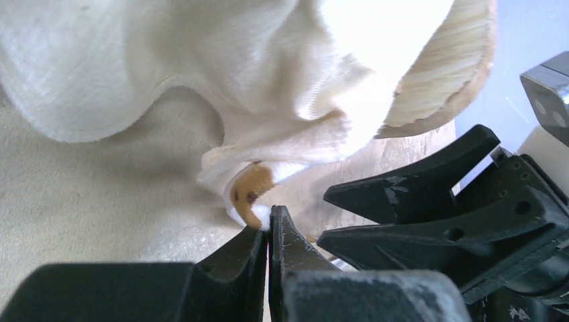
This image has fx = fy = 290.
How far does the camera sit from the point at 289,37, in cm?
About 7 cm
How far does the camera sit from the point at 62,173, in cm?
About 13 cm
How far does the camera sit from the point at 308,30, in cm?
About 7 cm
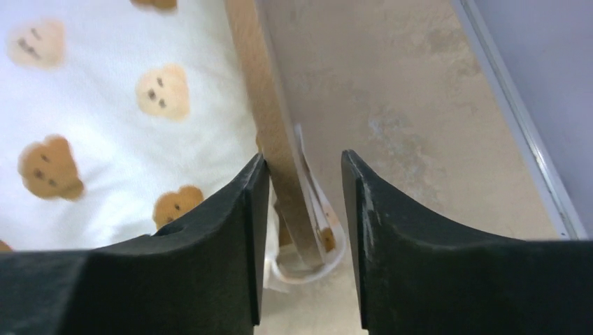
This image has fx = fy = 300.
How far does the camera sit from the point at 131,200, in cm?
About 17 cm
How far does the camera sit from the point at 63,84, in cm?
About 18 cm
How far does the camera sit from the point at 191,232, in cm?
About 7 cm
